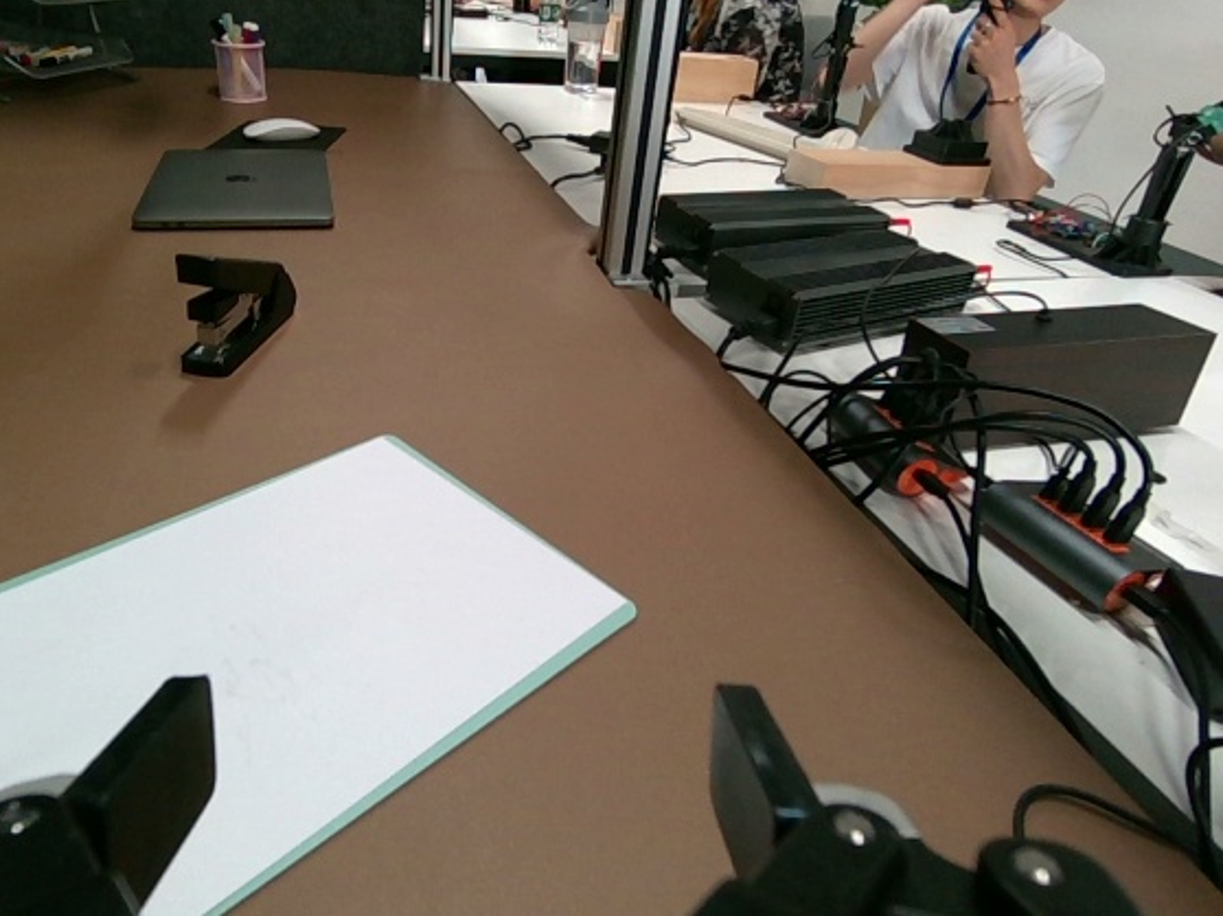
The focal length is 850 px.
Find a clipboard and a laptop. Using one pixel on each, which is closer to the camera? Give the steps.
Clipboard: at (353, 597), depth ≈ 43.5 cm
Laptop: at (202, 187), depth ≈ 100.8 cm
Compare the depths: 43.5 < 100.8
Closer to the camera: clipboard
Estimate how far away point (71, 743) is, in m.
0.346
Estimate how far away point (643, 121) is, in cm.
79.5
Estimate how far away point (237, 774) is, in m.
0.340
